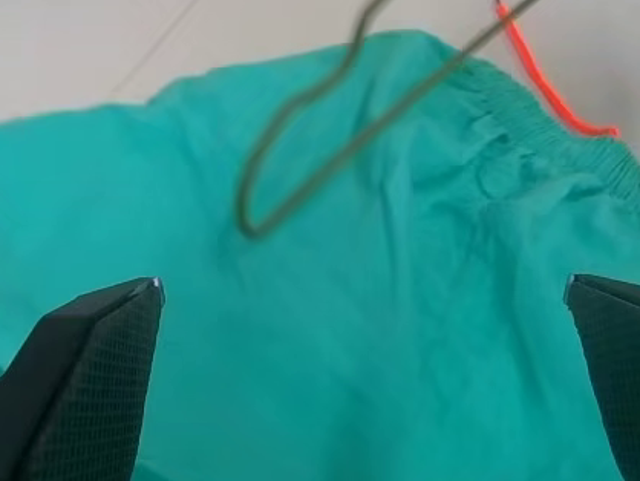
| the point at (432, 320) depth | 23 cm |
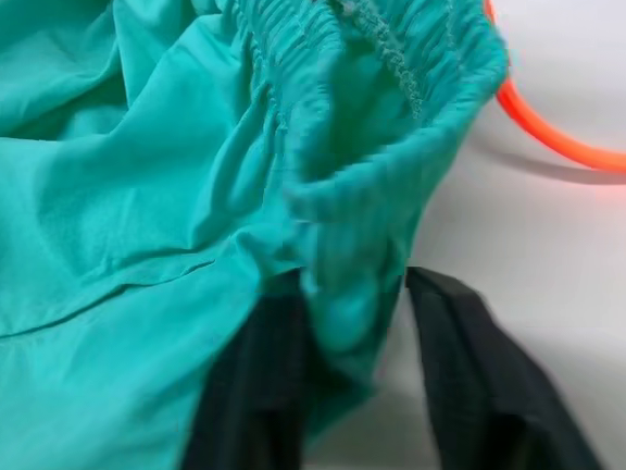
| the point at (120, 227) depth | 12 cm |
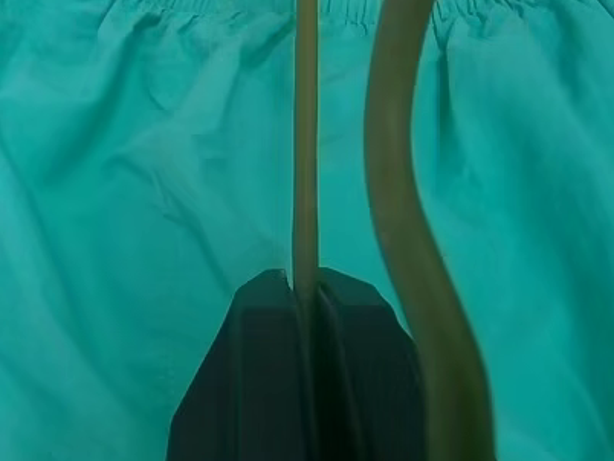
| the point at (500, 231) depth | 17 cm |
